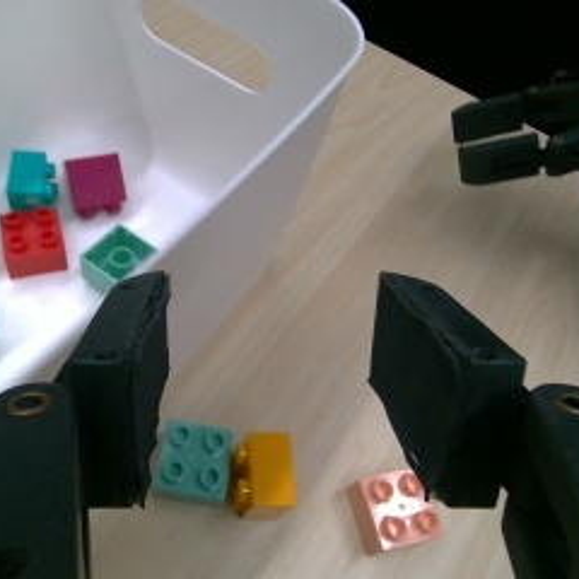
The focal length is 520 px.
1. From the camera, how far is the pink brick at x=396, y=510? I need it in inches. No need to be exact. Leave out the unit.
9
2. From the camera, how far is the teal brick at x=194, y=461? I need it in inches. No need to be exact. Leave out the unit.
9
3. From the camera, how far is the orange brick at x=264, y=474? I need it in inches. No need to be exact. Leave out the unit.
9
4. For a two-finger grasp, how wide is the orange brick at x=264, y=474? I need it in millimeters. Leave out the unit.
25
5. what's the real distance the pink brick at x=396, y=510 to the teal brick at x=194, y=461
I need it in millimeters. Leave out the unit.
94
